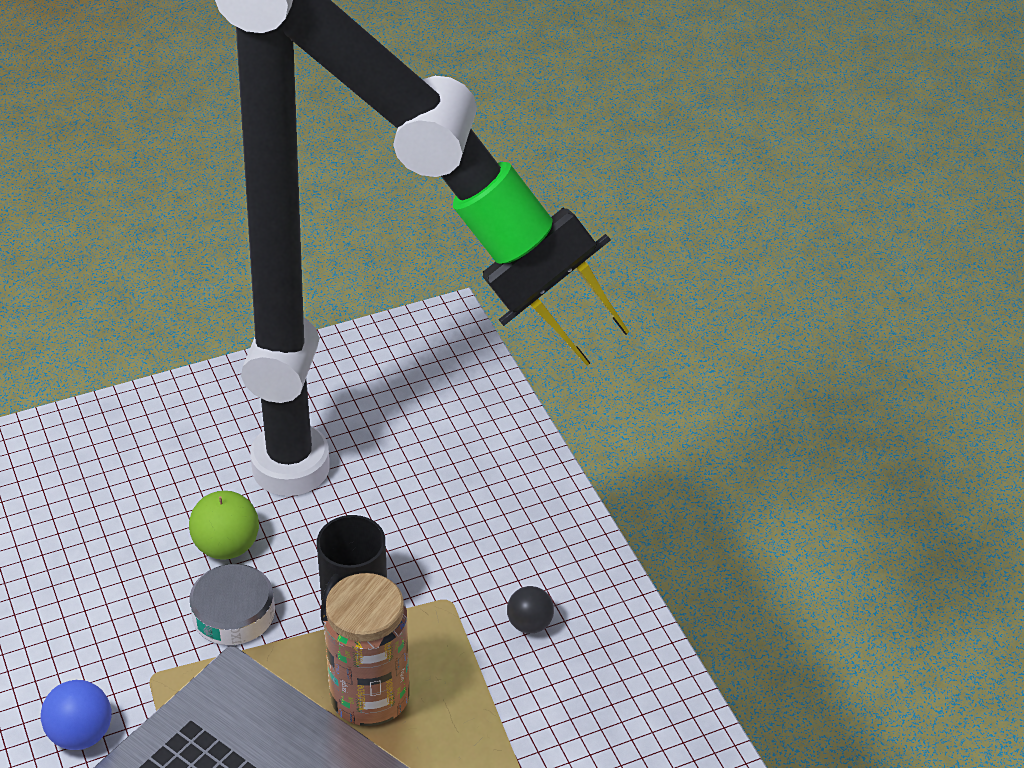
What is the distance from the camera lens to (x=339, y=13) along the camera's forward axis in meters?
1.669

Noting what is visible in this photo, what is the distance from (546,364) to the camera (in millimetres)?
3348

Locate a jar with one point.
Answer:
(367, 649)

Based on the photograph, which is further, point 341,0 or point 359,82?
point 341,0

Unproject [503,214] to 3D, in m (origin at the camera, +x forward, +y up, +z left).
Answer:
(1.776, 0.160, 0.008)

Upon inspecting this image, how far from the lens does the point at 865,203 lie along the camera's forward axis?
12.080ft

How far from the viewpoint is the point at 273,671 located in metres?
1.897

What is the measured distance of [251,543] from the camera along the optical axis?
1.982 m

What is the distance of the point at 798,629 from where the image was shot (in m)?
2.942

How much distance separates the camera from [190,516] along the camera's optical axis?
1.979 metres

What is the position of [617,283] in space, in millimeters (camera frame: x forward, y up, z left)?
(3503, 187, -196)

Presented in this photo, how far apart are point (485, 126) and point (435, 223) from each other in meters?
0.320

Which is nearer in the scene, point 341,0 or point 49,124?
point 49,124

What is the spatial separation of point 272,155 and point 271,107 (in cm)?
5.5

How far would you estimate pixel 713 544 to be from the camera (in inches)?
120.50

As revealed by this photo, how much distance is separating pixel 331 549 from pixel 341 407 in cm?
26.5

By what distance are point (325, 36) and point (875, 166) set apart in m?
2.287

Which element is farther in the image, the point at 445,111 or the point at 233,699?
the point at 233,699
